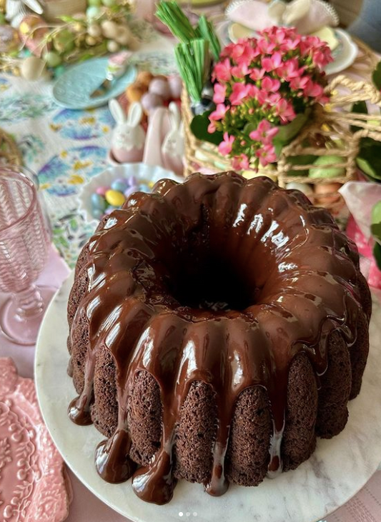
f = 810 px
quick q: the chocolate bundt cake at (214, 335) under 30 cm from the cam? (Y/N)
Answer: N
